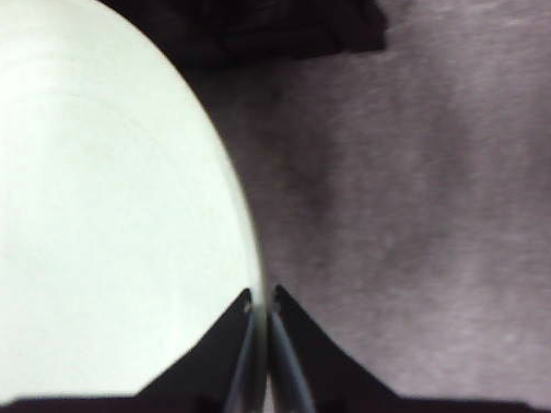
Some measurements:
<question>Quick one: depth of the surface at <157, 113>? No need to be exact.</question>
<answer>16 cm</answer>
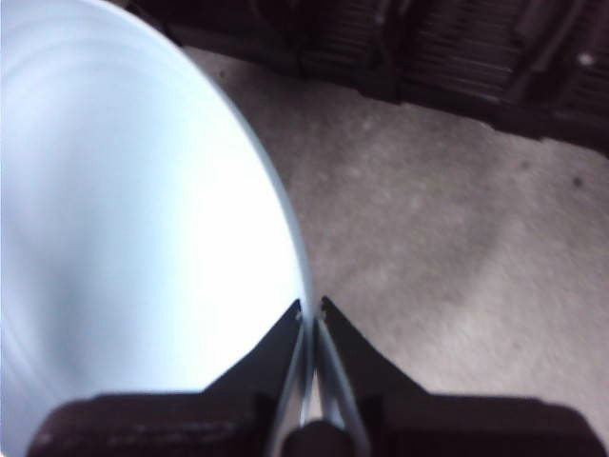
<question>Quick one: depth of the surface at <477, 228>? No need to be exact.</question>
<answer>22 cm</answer>
